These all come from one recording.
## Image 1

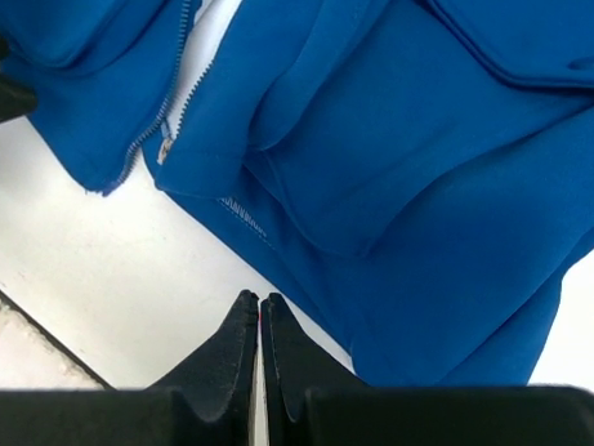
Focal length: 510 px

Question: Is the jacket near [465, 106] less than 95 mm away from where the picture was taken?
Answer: no

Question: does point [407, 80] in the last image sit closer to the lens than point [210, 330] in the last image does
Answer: yes

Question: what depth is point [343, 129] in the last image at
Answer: around 214 mm

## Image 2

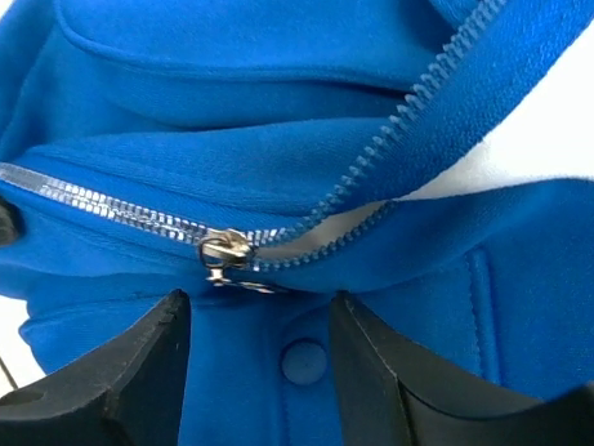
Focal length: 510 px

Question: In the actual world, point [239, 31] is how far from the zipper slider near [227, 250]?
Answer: around 73 mm

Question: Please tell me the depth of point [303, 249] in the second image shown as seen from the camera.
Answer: around 144 mm

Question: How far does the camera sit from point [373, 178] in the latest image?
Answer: around 127 mm

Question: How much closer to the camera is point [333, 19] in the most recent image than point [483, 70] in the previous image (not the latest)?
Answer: 42 mm

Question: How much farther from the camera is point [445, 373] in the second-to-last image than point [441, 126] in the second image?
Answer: 85 mm

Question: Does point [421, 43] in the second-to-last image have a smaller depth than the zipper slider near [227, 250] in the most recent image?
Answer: no

